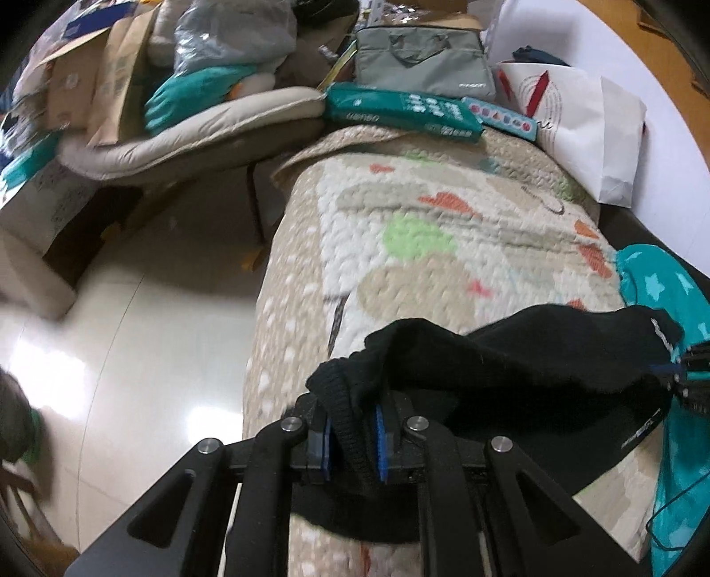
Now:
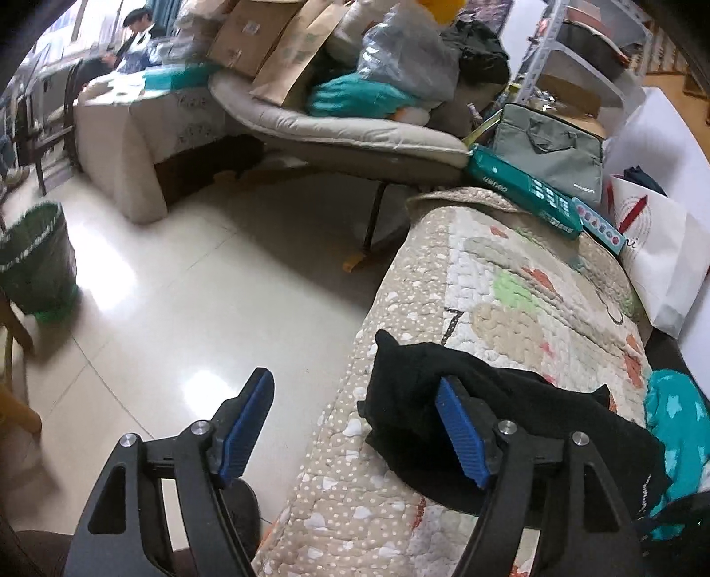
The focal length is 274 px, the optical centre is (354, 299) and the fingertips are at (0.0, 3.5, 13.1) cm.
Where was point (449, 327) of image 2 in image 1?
[334, 322]
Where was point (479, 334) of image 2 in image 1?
[377, 314]
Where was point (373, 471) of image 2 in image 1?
[301, 526]
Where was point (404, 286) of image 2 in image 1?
[277, 287]
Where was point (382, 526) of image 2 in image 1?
out of view
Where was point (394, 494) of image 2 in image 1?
[330, 546]
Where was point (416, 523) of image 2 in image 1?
[366, 569]
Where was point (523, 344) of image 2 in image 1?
[443, 299]
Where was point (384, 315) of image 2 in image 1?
[265, 332]
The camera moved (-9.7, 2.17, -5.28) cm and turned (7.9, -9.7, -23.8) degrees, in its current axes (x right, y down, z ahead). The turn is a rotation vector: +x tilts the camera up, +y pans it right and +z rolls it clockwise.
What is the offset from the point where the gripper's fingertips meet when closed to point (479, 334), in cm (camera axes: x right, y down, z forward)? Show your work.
In image 1: (377, 314)
Lens distortion: too large to triangulate
Depth ≈ 28.5 cm
Right of the camera ≈ 14.2 cm
Down from the camera ≈ 4.0 cm
Offset = (right, down, depth) − fingertips = (14.2, 4.0, 28.5) − (0.0, 3.5, 13.1) = (14.2, 0.5, 15.4) cm
Would the fingertips close on that exact spot? no
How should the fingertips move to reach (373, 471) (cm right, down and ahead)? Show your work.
In image 1: (301, 526)
Lens distortion: too large to triangulate
Depth ≈ 18.4 cm
Right of the camera ≈ 1.5 cm
Down from the camera ≈ 13.5 cm
Offset = (right, down, depth) − fingertips = (1.5, 13.5, 18.4) − (0.0, 3.5, 13.1) = (1.5, 10.0, 5.3) cm
Would the fingertips close on that exact spot? no
